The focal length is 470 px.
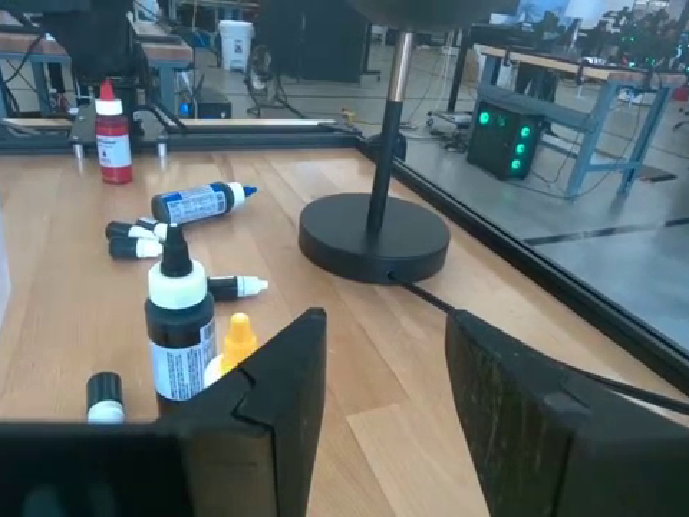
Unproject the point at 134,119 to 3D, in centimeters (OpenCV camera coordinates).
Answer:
(-29.5, -19.4, 64.6)

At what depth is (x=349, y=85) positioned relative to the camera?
428.4 centimetres

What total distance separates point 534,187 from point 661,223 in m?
0.865

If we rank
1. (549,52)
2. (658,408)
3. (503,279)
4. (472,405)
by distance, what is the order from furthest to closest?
(549,52)
(503,279)
(658,408)
(472,405)

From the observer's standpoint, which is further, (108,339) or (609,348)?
(609,348)

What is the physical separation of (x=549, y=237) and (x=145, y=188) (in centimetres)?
268.3

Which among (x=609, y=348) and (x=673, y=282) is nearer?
(x=609, y=348)

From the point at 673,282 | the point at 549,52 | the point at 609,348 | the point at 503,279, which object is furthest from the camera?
the point at 549,52

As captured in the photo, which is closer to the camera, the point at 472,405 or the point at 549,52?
the point at 472,405

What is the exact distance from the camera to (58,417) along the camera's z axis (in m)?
0.257

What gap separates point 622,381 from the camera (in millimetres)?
341

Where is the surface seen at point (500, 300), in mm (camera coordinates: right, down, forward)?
(140, 38, 420)

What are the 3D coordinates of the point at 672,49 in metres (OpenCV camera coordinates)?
(2.250, -1.434, 3.197)

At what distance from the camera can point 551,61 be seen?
2.820 m

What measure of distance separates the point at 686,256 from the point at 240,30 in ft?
11.730

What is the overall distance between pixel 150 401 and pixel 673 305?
8.632 feet

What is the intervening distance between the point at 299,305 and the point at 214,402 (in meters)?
0.315

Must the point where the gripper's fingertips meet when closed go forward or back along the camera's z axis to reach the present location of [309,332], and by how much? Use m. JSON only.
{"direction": "back", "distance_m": 0.018}

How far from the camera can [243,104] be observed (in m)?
3.423

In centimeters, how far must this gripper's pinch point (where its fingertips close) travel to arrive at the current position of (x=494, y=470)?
3.8

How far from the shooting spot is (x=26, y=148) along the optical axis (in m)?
0.615

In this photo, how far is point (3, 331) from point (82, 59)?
0.325 meters

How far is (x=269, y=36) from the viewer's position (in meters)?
3.934

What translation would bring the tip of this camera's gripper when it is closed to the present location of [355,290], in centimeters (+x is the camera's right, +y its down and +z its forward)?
(0.0, 0.9, 29.8)

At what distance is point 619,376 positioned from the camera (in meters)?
0.344

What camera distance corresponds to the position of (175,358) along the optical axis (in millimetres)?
234

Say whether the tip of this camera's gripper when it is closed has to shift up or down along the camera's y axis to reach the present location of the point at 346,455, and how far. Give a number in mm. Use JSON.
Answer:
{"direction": "down", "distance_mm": 91}
